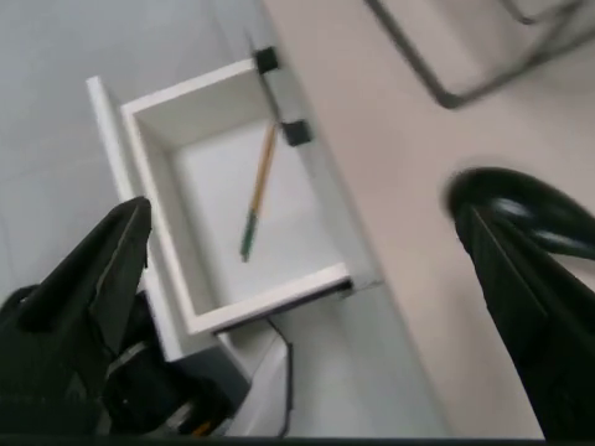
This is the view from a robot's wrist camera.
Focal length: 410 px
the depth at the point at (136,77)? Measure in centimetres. 110.8 centimetres
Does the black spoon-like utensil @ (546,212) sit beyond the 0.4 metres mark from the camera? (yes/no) no
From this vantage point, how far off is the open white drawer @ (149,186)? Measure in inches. 21.0 inches
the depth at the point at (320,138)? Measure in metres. 0.242 metres
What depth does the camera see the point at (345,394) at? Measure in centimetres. 96.3 centimetres
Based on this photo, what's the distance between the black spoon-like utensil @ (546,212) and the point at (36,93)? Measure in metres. 1.340 metres
